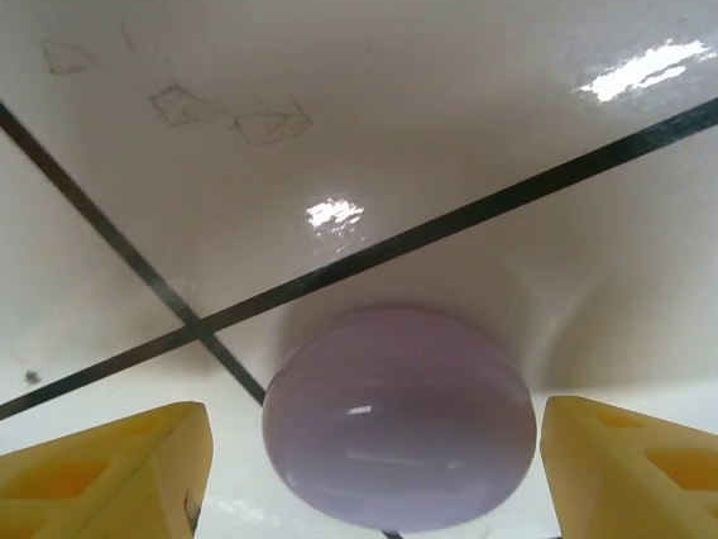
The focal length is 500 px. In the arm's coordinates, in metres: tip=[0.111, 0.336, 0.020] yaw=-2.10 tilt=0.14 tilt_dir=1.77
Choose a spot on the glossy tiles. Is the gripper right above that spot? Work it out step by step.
Glossy tiles: at (642, 71)
Where the gripper would land: (374, 424)
Error right in the picture ≈ 0.037 m
Error up in the picture ≈ 0.062 m
Picture right, in the arm's axes = (cos(yaw), sin(yaw)) = (cos(-2.10), sin(-2.10)) = (-0.505, -0.863)
Picture up, in the arm's axes = (-sin(yaw), cos(yaw)) = (0.863, -0.505)
Move = error right × picture right + error up × picture up = 0.037 × (-0.505, -0.863) + 0.062 × (0.863, -0.505) = (0.035, -0.063) m
Goal = tip + move = (0.111, 0.336) + (0.035, -0.063) = (0.146, 0.273) m
Distance to move = √(0.035² + (-0.063)²) = 0.072 m
Lined up (within 0.02 m)? 0.072 ≥ 0.02, so no
